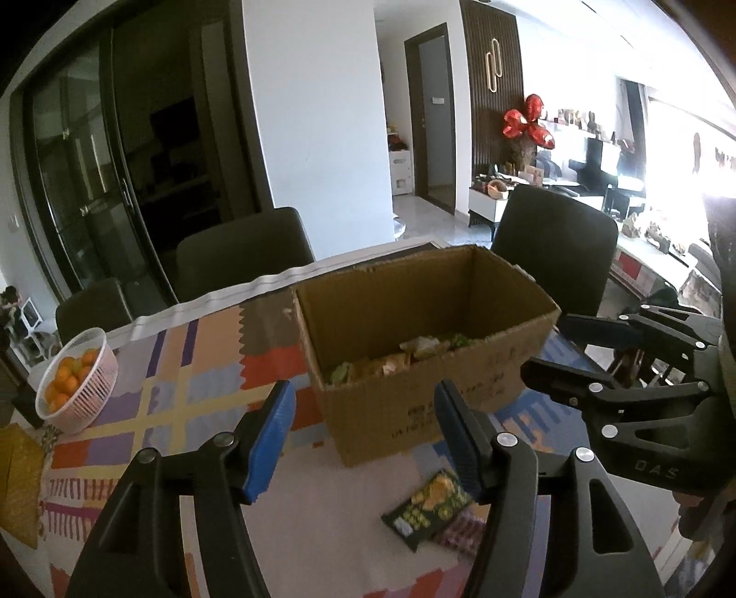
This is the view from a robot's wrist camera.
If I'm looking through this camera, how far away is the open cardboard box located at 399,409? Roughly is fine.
Approx. 0.22 meters

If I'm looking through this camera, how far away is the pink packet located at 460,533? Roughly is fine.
Approx. 0.20 meters

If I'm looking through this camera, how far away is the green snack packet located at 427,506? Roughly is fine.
Approx. 0.22 meters

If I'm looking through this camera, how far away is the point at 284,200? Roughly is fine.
Approx. 1.24 meters

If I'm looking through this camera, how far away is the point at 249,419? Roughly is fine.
Approx. 0.09 meters

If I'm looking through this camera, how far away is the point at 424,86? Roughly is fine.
Approx. 2.57 meters

